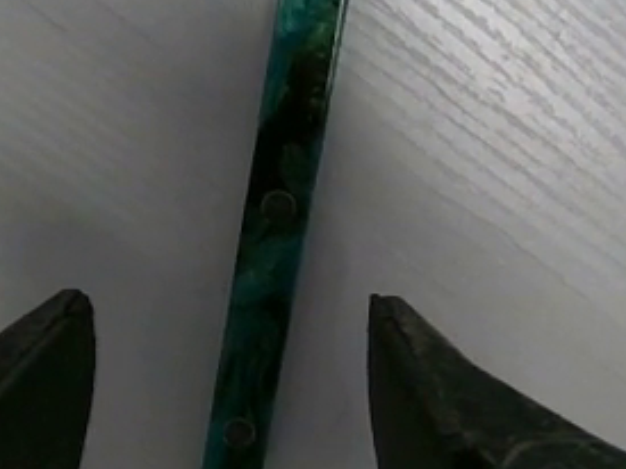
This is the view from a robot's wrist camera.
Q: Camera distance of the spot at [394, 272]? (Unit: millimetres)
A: 173 mm.
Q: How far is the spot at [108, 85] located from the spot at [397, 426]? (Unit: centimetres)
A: 8.6 cm.
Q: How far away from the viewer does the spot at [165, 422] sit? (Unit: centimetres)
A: 18.0 cm.
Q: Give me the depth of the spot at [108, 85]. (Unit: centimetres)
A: 16.3 cm.
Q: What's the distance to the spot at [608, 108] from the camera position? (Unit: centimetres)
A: 16.6 cm.
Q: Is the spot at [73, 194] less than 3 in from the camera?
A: No.
